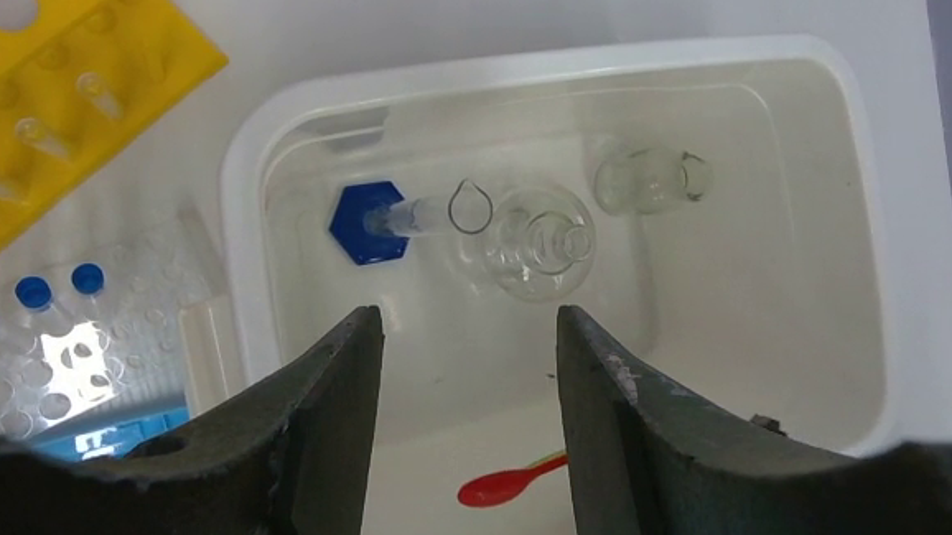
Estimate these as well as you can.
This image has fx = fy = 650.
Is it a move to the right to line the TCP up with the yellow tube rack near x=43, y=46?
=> no
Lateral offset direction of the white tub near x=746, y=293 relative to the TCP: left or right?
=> right
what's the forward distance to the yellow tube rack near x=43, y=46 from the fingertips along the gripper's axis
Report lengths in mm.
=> about 164 millimeters
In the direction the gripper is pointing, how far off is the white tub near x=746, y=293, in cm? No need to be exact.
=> about 16 centimeters
